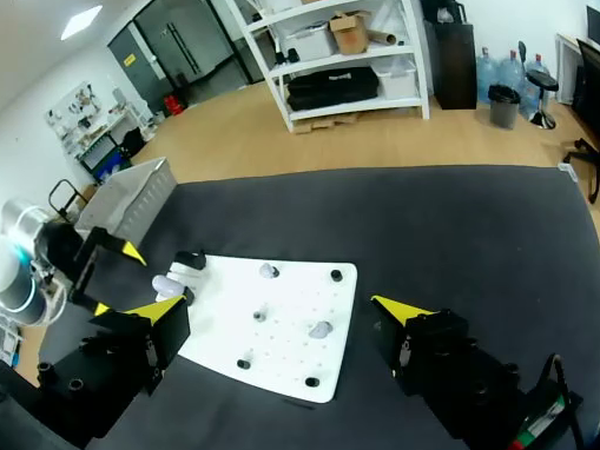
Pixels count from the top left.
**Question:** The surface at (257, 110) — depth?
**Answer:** 270 cm

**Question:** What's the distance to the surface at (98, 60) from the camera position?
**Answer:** 298 cm

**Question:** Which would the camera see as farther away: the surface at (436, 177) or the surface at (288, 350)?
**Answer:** The surface at (436, 177)

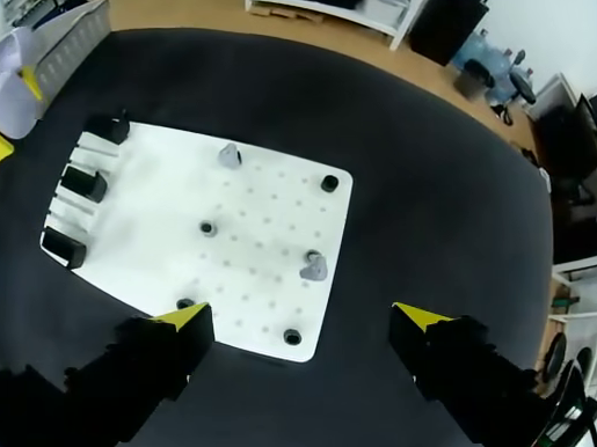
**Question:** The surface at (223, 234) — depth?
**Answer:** 18 cm

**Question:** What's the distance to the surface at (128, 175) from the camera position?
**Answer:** 18 cm

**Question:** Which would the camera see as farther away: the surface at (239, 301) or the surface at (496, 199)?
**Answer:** The surface at (496, 199)

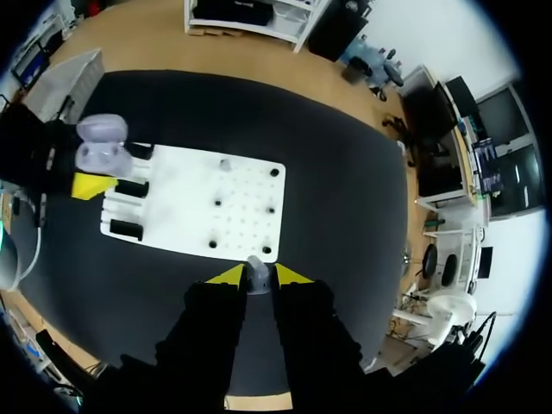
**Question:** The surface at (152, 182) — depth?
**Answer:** 24 cm

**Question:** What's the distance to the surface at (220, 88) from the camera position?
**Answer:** 30 cm

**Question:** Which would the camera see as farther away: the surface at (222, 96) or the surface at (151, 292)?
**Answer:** The surface at (222, 96)

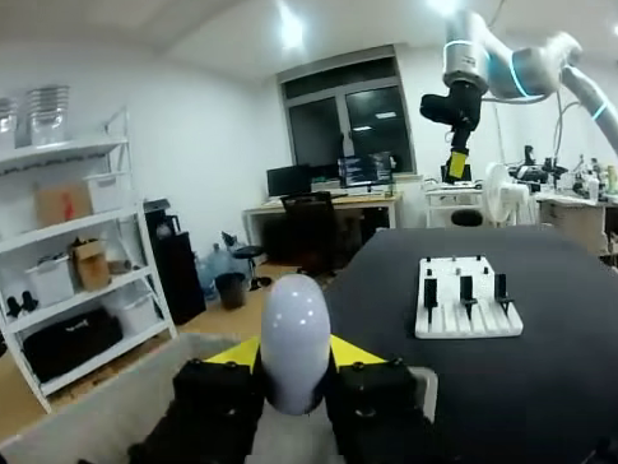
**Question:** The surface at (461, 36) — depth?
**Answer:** 35 cm

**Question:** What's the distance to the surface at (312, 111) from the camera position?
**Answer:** 340 cm

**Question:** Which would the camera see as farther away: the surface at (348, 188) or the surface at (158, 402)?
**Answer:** The surface at (348, 188)

